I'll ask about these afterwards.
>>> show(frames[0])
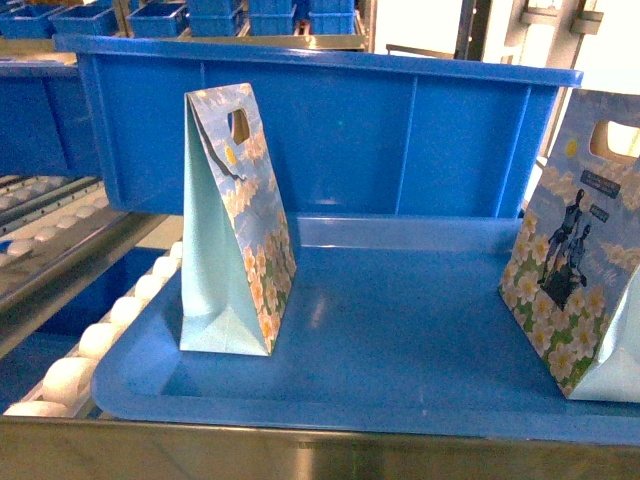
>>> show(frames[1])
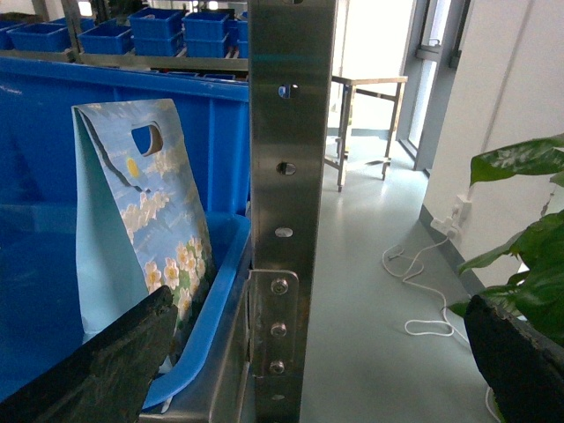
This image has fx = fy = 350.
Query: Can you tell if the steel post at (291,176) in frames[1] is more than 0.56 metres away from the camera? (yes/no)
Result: No.
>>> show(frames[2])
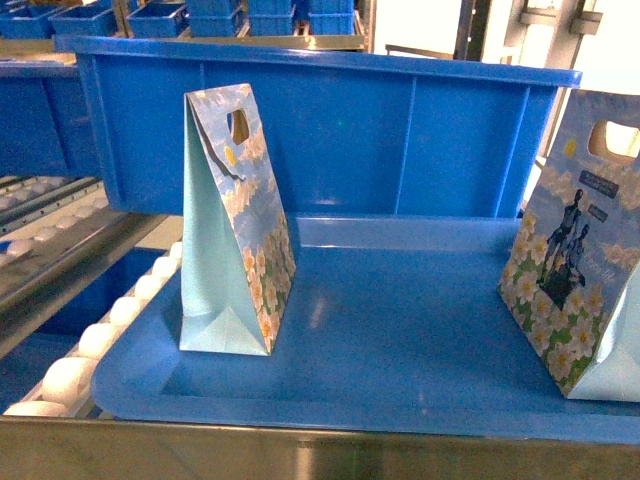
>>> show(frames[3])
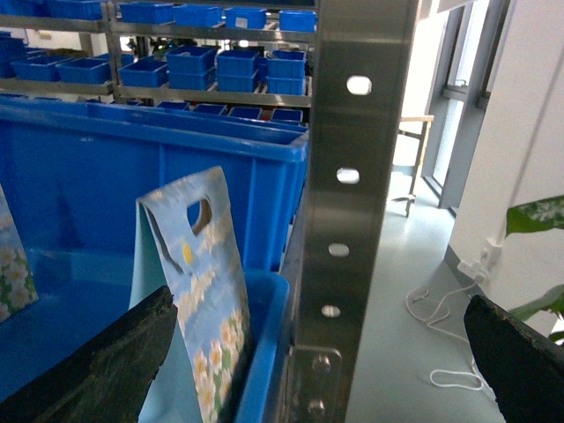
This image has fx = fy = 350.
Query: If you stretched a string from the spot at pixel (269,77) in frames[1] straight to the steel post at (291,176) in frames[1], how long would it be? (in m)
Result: 0.063 metres.
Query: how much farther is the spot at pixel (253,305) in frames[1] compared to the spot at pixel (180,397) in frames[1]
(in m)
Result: 0.108 metres.
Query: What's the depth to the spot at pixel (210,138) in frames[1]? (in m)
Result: 0.368 metres.
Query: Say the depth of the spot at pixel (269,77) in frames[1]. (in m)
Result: 0.201 metres.
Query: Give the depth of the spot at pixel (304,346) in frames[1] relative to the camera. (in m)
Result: 0.319 metres.
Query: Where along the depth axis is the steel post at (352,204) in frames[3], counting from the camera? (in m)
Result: 0.205 metres.
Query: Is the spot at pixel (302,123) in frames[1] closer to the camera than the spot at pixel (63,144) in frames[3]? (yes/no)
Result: Yes.
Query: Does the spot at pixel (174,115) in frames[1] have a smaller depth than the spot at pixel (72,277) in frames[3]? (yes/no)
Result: Yes.
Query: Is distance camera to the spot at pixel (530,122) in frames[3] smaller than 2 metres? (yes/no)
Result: Yes.
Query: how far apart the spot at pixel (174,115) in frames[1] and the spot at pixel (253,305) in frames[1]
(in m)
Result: 0.160 metres.
